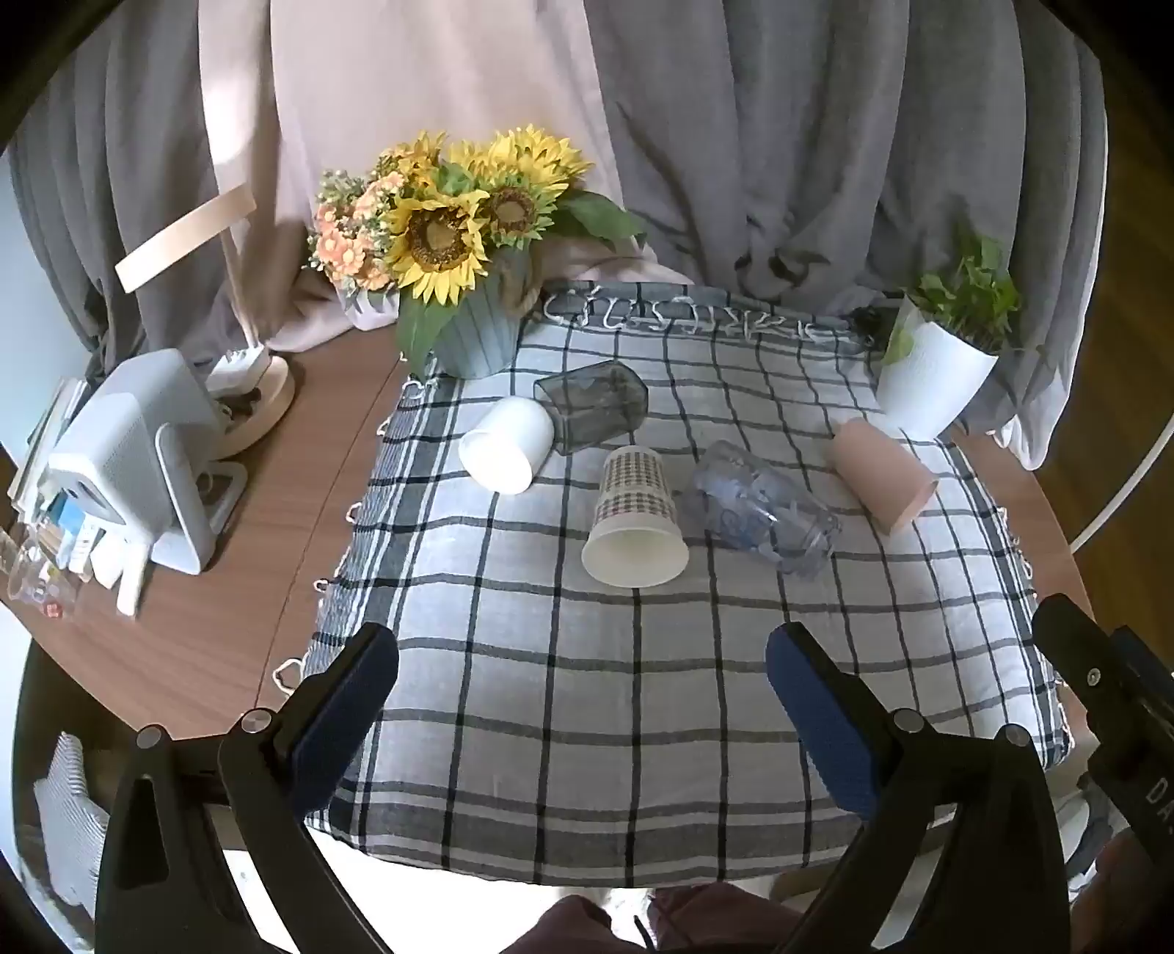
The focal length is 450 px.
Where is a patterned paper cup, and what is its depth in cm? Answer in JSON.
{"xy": [635, 514], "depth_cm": 30.2}
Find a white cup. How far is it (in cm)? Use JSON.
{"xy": [507, 445], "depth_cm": 35.6}
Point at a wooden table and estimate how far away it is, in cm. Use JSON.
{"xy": [243, 573], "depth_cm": 34.0}
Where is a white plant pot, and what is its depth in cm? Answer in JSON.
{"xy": [936, 368], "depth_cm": 37.9}
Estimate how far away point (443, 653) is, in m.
0.30
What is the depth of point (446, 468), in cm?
41.4
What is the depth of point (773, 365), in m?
0.53
